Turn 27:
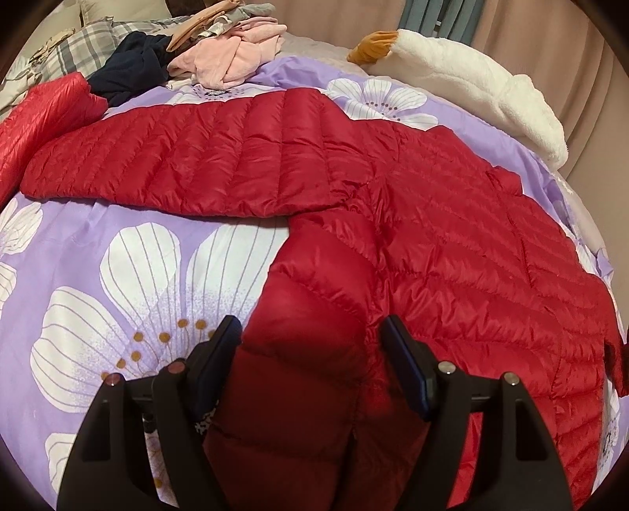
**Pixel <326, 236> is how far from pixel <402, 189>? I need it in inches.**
3.3 inches

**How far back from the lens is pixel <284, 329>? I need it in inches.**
3.6 inches

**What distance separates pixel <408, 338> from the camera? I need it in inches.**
3.4 inches

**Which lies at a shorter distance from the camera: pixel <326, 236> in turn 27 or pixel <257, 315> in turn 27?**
pixel <257, 315> in turn 27

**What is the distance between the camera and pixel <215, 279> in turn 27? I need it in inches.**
5.0 inches

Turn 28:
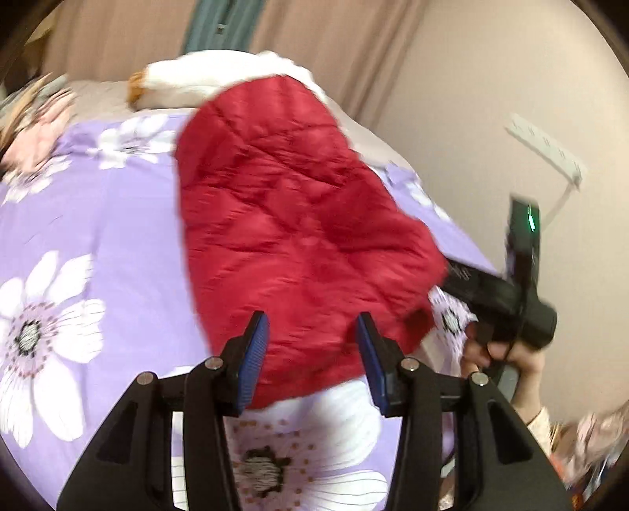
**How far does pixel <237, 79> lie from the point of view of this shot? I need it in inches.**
18.5 inches

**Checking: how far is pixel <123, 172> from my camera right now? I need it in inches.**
12.9 inches

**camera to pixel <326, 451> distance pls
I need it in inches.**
6.1 inches

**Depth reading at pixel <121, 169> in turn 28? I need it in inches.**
13.0 inches

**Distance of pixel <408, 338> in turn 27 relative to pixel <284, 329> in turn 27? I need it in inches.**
1.9 inches

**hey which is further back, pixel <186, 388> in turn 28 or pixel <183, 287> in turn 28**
pixel <183, 287> in turn 28

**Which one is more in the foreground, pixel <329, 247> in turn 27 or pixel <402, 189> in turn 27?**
pixel <329, 247> in turn 27

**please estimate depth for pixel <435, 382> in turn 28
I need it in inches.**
2.5 inches

